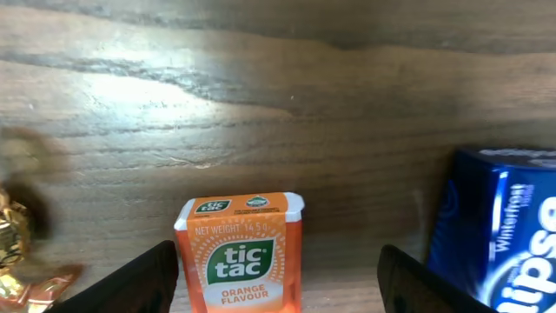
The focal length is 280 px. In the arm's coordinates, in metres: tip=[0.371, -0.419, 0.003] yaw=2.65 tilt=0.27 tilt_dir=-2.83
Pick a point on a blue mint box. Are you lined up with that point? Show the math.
Blue mint box: at (495, 227)
Spot straight below the gripper: (272, 261)
Offset right in the image ≈ 0.061 m
Offset up in the image ≈ 0.019 m
Image right, in the arm's axes = (cos(yaw), sin(yaw)) = (cos(2.65), sin(2.65)) = (-0.882, 0.472)
Image up, in the arm's axes = (-sin(yaw), cos(yaw)) = (-0.472, -0.882)
Move = offset right · image right + offset up · image up = 0.061 · (-0.882, 0.472) + 0.019 · (-0.472, -0.882) = (-0.063, 0.012) m
Goal = tip + move = (0.371, -0.419) + (-0.063, 0.012) = (0.308, -0.407) m
Distance to move = √((-0.063)² + 0.012²) = 0.064 m
Lined up (within 0.02 m)? 0.064 ≥ 0.02, so no
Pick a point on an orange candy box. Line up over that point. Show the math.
Orange candy box: at (239, 253)
Spot straight below the gripper: (272, 261)
Offset right in the image ≈ -0.011 m
Offset up in the image ≈ 0.010 m
Image right, in the arm's axes = (cos(yaw), sin(yaw)) = (cos(2.65), sin(2.65)) = (-0.882, 0.472)
Image up, in the arm's axes = (-sin(yaw), cos(yaw)) = (-0.472, -0.882)
Move = offset right · image right + offset up · image up = -0.011 · (-0.882, 0.472) + 0.010 · (-0.472, -0.882) = (0.005, -0.014) m
Goal = tip + move = (0.371, -0.419) + (0.005, -0.014) = (0.376, -0.433) m
Distance to move = √(0.005² + (-0.014)²) = 0.015 m
Lined up to begin with (within 0.02 m)? 0.015 < 0.02, so yes
